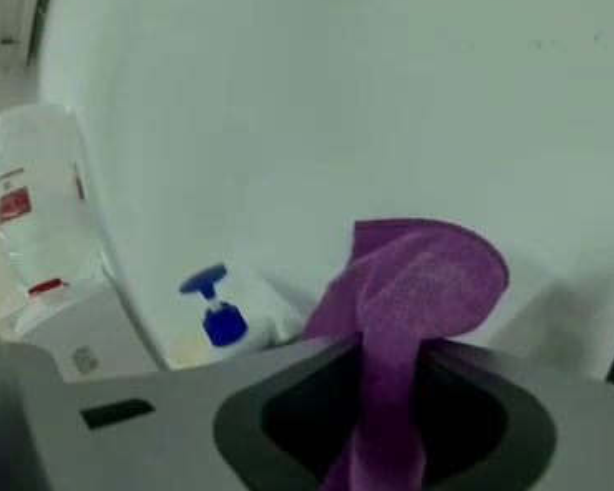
how far away is the purple cloth @ (407,286) from the camera in this shot
In mm, please. Answer: 91
Which sits further from the lens, the point at (214,30) or the point at (382,65)? Answer: point at (214,30)
From this vantage point, how far off is the point at (301,170), in mm? Answer: 178
Distance between the purple cloth @ (407,286) and the point at (301,170) please
In mm, please. Answer: 120
Farther one, the point at (369,369) or the point at (266,194)? Answer: point at (266,194)
Roughly how far is the point at (314,133) from the point at (382,65) in the actual scene, in mm? Answer: 63
Distance, the point at (266,194) to the point at (369,369), in mm? Answer: 155
